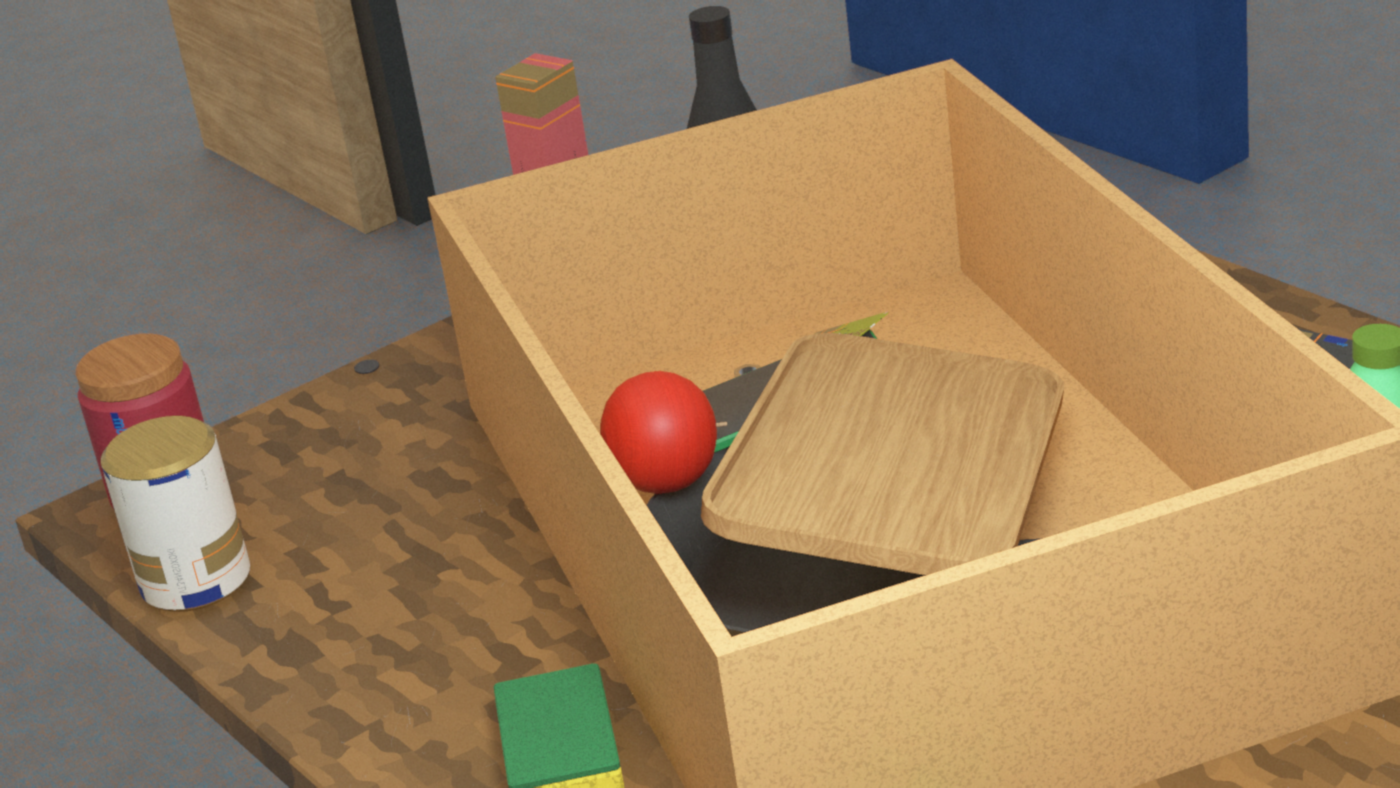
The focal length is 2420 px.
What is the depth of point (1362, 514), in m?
1.281
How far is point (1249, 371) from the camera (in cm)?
142.3
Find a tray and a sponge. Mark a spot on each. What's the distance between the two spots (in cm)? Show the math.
Tray: pixel (887, 454), depth: about 144.9 cm
Sponge: pixel (558, 730), depth: about 137.7 cm
Difference in the image plane: about 24.8 cm
Depth difference = 144.9 - 137.7 = 7.2 cm
Total distance = sqrt(difference in the image plane^2 + depth difference^2) = sqrt(24.8^2 + 7.2^2) = 25.8 cm
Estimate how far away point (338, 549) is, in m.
1.623
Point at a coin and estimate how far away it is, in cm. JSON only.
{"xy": [366, 366], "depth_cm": 183.4}
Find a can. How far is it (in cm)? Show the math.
Pixel: (176, 513)
Edges: (150, 420), (203, 607)
Size in the image = sqrt((203 - 150)^2 + (607 - 420)^2) = 194 px
Real size: about 12.6 cm
Depth = focal length * real size / size in the image = 2420 * 12.6 / 194 = 157.2 cm
